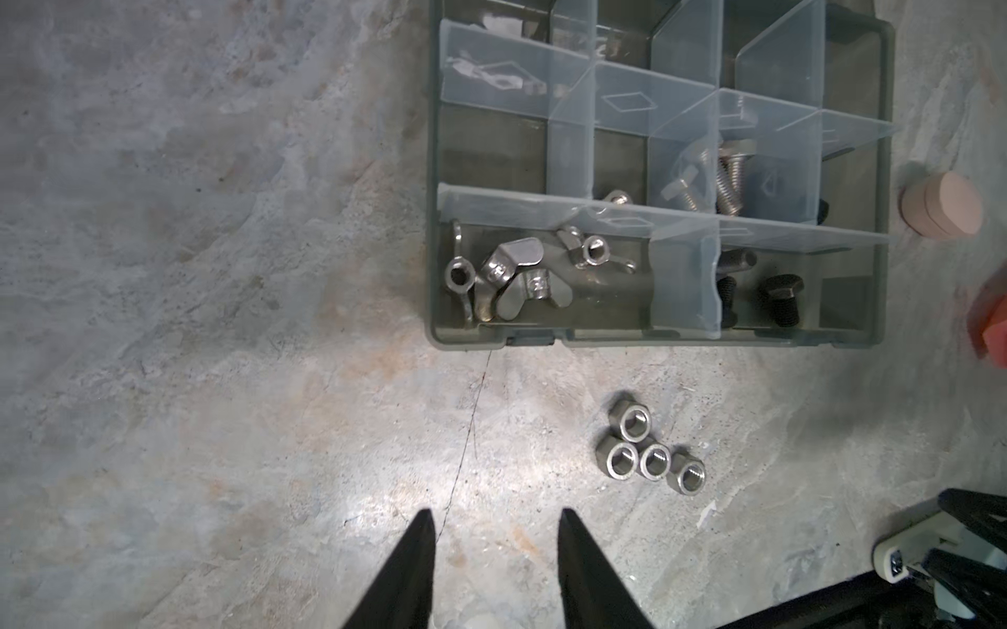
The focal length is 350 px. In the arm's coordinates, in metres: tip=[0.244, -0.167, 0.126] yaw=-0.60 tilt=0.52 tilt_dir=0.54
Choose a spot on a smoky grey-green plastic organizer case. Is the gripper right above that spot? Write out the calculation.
Smoky grey-green plastic organizer case: pixel (578, 93)
Spot straight below the gripper: (445, 413)
Gap right in the picture ≈ 0.062 m
Gap up in the picture ≈ 0.160 m
Picture right, in the arm's axes = (cos(yaw), sin(yaw)) = (cos(-0.60), sin(-0.60)) = (0.825, -0.565)
Picture up, in the arm's axes = (-sin(yaw), cos(yaw)) = (0.565, 0.825)
Move = gap right × picture right + gap up × picture up = 0.062 × (0.825, -0.565) + 0.160 × (0.565, 0.825) = (0.142, 0.097) m
Goal = tip + move = (0.244, -0.167) + (0.142, 0.097) = (0.386, -0.070) m
Length of the move = √(0.142² + 0.097²) = 0.172 m
Lined up (within 0.02 m)? 0.172 ≥ 0.02, so no
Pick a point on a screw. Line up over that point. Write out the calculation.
Screw: pixel (781, 286)
Spot straight below the gripper: (445, 413)
Gap right in the picture ≈ 0.233 m
Gap up in the picture ≈ 0.074 m
Picture right, in the arm's axes = (cos(yaw), sin(yaw)) = (cos(-0.60), sin(-0.60)) = (0.825, -0.565)
Picture up, in the arm's axes = (-sin(yaw), cos(yaw)) = (0.565, 0.825)
Move = gap right × picture right + gap up × picture up = 0.233 × (0.825, -0.565) + 0.074 × (0.565, 0.825) = (0.234, -0.071) m
Goal = tip + move = (0.244, -0.167) + (0.234, -0.071) = (0.478, -0.238) m
Length of the move = √(0.234² + (-0.071)²) = 0.245 m
Already lined up (within 0.02 m)? 0.245 ≥ 0.02, so no
